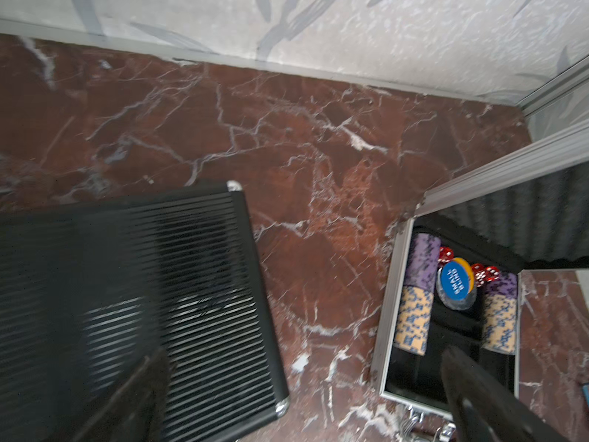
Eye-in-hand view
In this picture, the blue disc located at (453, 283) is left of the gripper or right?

Right.

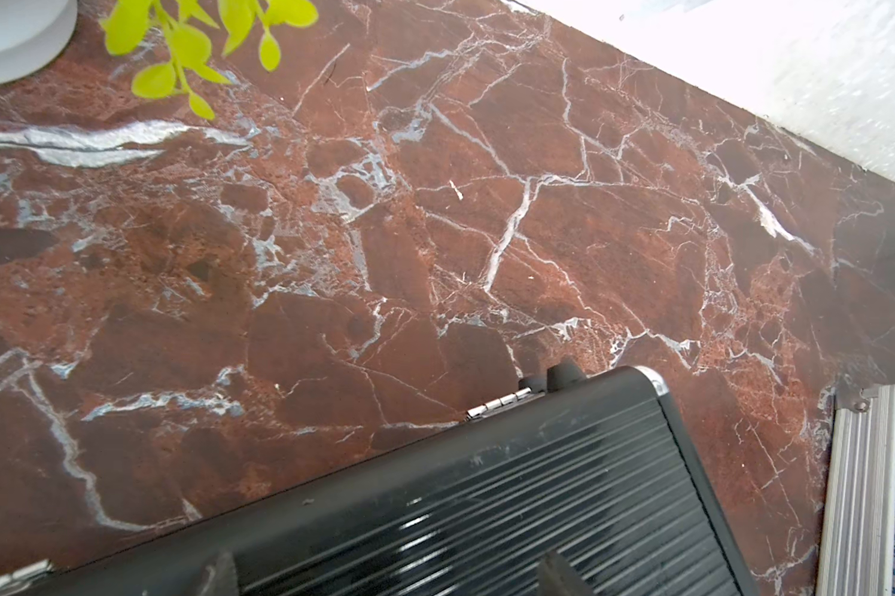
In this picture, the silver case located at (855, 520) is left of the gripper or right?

Right.

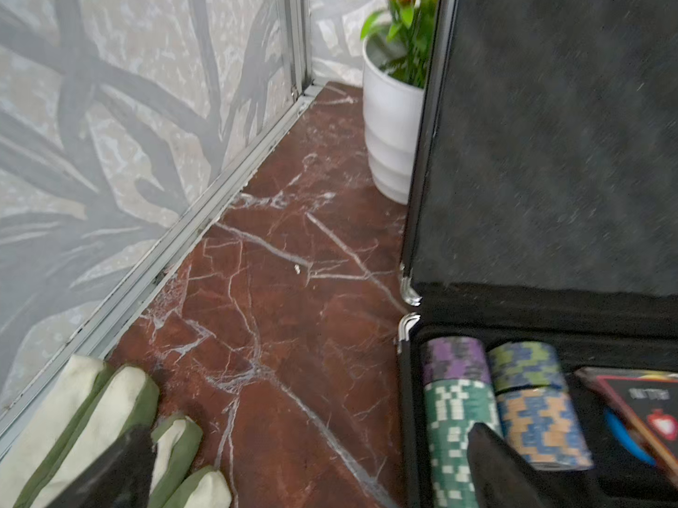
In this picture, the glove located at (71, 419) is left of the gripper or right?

Left.

